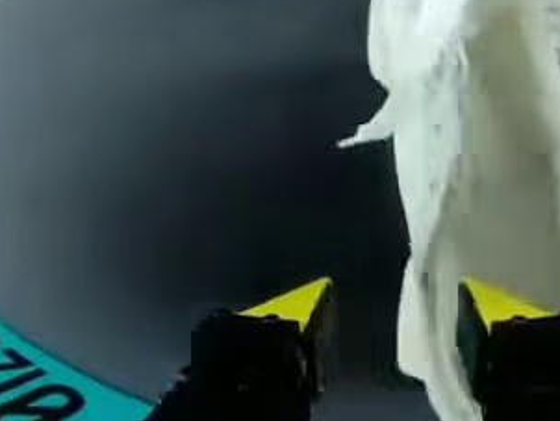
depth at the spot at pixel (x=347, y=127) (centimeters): 20.8
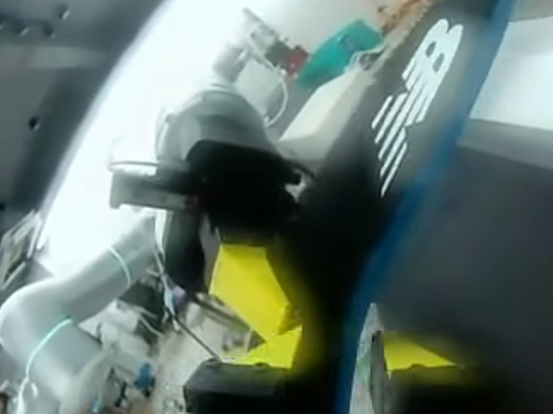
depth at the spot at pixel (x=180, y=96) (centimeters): 29.1
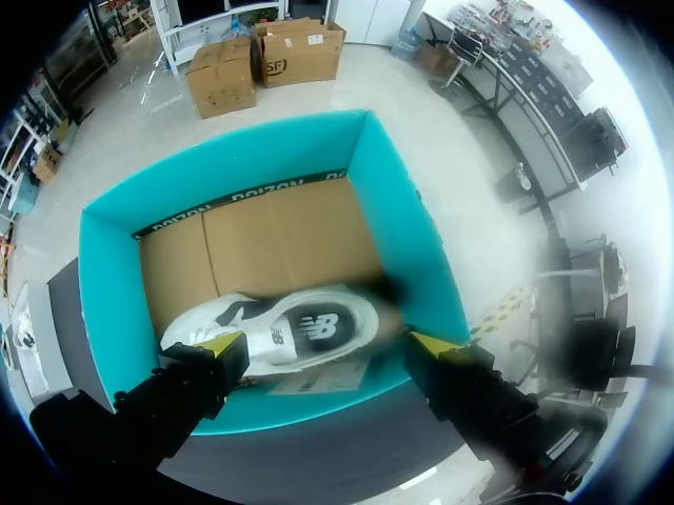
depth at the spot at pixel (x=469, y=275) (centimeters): 124.9
